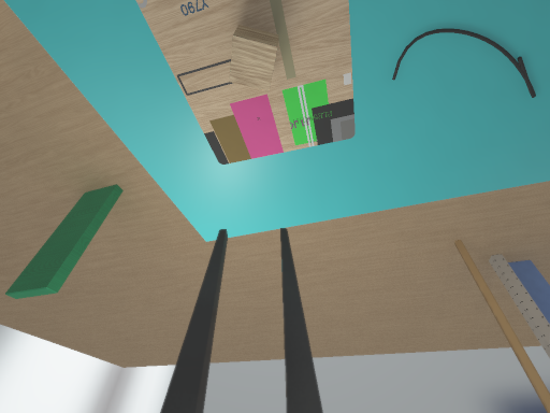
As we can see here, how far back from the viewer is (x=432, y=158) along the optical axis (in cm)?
47.4

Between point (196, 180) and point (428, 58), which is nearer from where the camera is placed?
point (428, 58)

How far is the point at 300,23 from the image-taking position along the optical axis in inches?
13.05

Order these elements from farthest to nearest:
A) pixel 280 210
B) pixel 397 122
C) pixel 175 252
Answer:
pixel 175 252 > pixel 280 210 > pixel 397 122

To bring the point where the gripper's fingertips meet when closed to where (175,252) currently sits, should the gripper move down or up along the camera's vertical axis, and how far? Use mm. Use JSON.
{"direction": "down", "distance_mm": 352}

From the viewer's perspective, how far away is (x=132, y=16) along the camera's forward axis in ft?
1.090

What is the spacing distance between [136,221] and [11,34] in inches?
43.56

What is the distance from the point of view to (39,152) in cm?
140.7

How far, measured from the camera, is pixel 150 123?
1.441 feet

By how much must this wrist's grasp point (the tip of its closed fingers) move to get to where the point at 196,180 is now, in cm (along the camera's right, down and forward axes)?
(-15.1, -6.6, 40.3)

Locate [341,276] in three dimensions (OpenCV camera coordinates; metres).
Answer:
(0.579, 0.617, 2.271)

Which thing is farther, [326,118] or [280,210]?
[280,210]

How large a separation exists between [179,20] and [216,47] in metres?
0.052

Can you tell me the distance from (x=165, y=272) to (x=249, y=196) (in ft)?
6.792

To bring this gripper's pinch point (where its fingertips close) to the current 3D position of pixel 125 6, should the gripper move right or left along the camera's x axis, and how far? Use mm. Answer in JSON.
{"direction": "left", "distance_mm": 178}

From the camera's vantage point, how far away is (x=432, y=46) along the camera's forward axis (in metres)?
0.346

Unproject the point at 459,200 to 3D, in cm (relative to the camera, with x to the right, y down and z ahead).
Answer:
(111.7, -3.6, 157.2)

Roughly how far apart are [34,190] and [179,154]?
174.5 cm

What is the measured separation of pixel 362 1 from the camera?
315mm

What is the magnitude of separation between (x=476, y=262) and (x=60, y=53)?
2622mm

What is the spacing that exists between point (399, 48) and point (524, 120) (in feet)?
0.837

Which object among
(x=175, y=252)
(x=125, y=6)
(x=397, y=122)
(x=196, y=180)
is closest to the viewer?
(x=125, y=6)

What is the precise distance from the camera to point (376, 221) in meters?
1.728

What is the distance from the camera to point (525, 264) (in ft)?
6.513

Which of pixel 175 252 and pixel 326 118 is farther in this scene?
pixel 175 252

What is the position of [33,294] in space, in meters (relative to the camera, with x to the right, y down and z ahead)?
(-1.061, 0.385, 1.140)

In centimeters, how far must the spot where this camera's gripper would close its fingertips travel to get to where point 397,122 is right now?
39.6
